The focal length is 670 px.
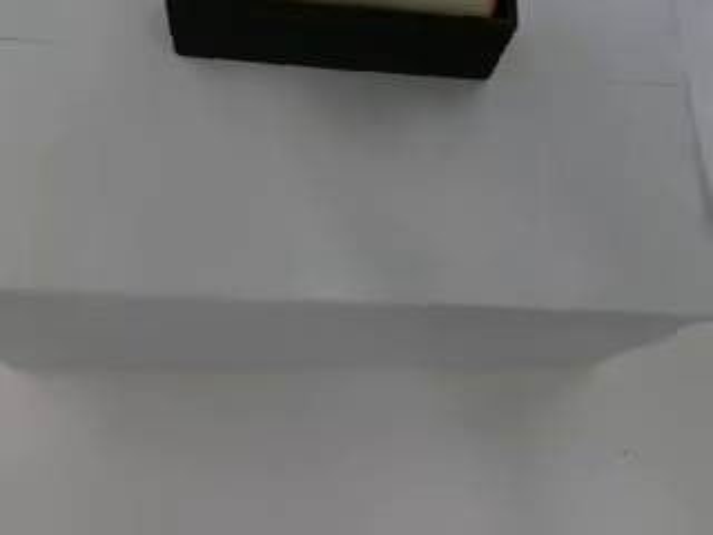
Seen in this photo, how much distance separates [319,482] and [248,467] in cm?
2.9

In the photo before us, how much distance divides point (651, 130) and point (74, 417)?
0.802 feet

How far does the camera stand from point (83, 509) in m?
0.254

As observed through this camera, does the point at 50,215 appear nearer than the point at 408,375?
Yes

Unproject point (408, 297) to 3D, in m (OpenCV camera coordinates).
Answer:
(0.016, 0.010, 0.220)

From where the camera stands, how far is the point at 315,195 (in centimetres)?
22.7

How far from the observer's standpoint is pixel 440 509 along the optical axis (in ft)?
0.890

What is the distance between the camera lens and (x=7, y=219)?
0.698 ft

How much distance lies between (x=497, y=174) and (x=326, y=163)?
60 millimetres

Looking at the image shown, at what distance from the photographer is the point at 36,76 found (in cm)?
23.0

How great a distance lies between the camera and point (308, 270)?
21.9 centimetres

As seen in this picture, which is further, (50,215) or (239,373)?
(239,373)

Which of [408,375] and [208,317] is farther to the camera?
[408,375]

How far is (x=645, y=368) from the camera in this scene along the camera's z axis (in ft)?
1.032

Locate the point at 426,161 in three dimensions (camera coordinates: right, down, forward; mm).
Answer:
(23, -37, 236)

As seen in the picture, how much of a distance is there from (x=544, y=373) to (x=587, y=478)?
4.6cm

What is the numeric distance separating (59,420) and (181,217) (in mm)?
105

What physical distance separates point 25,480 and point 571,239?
21.8cm

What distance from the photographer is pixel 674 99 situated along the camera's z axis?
0.258 m

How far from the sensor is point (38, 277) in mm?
208

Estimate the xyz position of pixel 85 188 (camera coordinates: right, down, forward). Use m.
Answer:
(-0.088, -0.025, 0.219)
